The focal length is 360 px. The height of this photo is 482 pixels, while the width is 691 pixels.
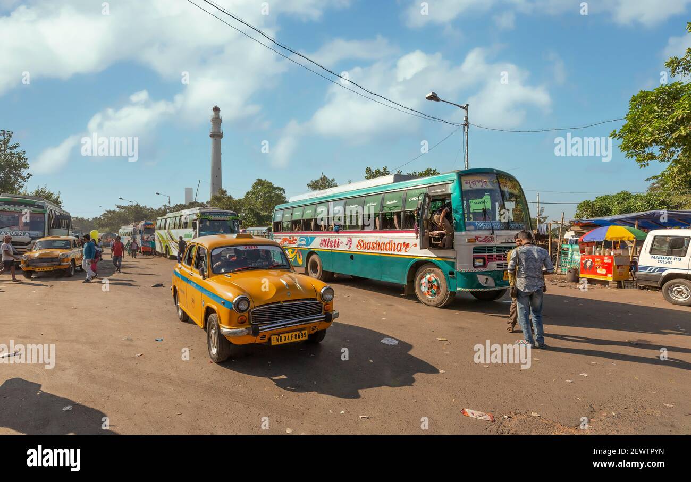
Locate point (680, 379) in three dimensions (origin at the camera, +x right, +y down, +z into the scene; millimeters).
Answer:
(4466, 1845, 4746)

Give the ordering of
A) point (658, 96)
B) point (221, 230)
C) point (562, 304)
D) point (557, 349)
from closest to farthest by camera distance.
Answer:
point (557, 349) < point (562, 304) < point (658, 96) < point (221, 230)

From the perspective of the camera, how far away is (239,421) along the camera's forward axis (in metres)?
3.66

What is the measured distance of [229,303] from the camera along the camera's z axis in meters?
4.86

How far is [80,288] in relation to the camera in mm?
12305

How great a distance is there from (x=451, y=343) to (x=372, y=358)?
1675mm

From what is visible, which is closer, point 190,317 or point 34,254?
point 190,317

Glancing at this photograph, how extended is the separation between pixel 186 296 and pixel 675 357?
8.35 meters

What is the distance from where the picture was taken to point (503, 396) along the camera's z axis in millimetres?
4250

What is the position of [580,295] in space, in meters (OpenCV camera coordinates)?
(7.75, 1.81, 11.74)

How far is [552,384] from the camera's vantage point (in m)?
4.59

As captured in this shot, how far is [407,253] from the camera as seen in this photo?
9867 mm

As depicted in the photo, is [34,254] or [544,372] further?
[34,254]

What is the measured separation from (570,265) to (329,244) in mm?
12756

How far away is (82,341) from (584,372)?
810 centimetres

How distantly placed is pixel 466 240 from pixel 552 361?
3.46m

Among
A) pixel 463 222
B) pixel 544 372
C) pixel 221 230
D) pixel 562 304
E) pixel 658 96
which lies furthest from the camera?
pixel 221 230

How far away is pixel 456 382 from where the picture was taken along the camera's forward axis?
4.64 meters

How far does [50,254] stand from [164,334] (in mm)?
11195

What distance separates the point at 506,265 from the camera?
8617 millimetres

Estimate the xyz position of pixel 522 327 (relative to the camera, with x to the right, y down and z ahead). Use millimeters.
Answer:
(3089, 1510, 6195)
